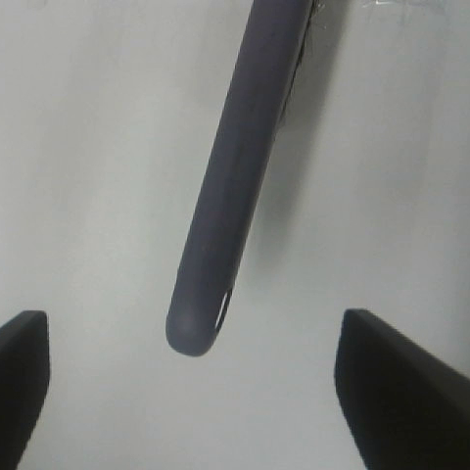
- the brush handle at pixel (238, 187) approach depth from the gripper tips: 4.4 inches
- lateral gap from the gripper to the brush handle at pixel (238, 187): right 0.9 inches
